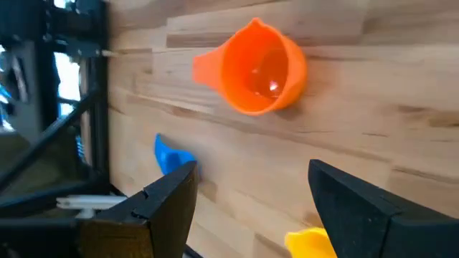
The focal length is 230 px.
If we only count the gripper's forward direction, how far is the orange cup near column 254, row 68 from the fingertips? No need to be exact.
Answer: 0.17 metres
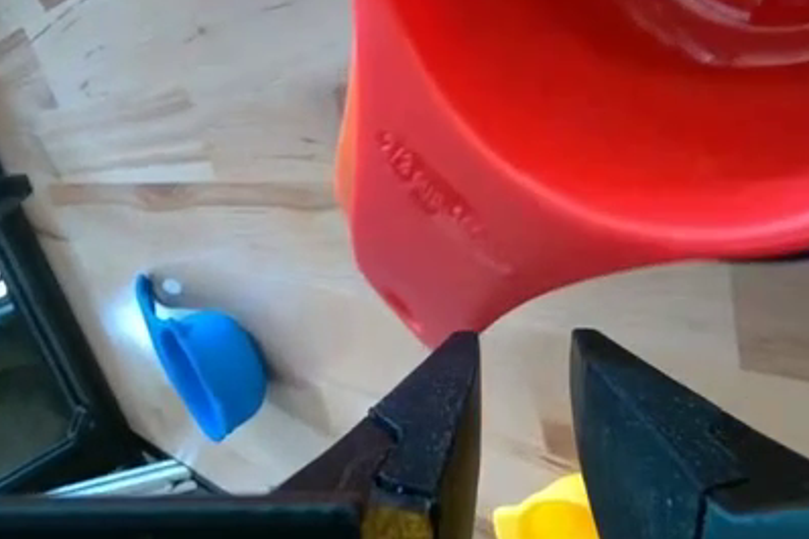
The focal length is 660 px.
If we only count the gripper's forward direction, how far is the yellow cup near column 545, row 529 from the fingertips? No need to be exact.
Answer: 0.05 metres
